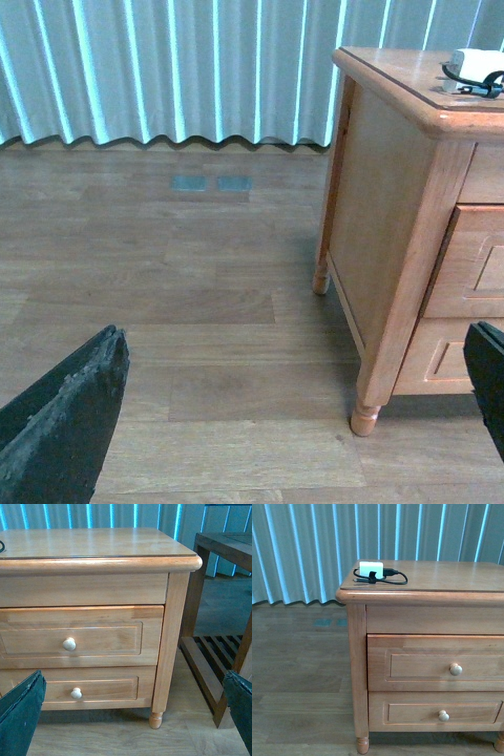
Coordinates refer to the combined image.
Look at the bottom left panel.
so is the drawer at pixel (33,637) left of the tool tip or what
Yes
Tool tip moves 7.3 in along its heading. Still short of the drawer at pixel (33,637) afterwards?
Yes
